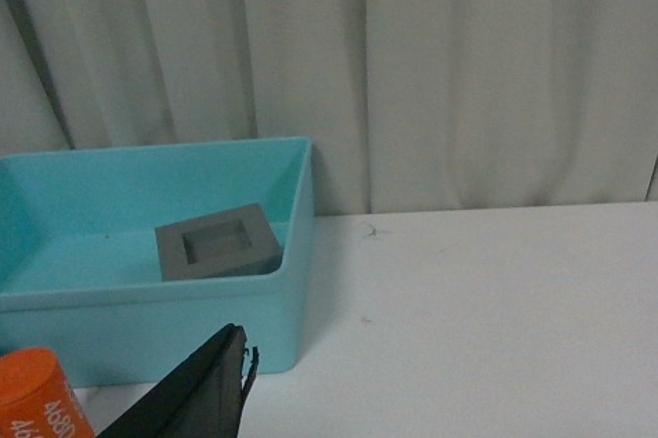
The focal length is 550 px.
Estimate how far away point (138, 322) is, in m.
0.385
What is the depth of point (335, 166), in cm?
59.4
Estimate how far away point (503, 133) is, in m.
0.589
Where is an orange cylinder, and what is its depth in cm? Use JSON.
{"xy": [28, 413], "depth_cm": 32.0}
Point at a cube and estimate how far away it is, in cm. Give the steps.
Pixel: (219, 245)
Edge pixels: (160, 263), (272, 235)
Size in pixels = sqrt((272 - 160)^2 + (263 - 235)^2) = 115 px
Real size ≈ 8.8 cm
Depth = focal length * real size / size in pixels = 550 * 8.8 / 115 = 42.1 cm
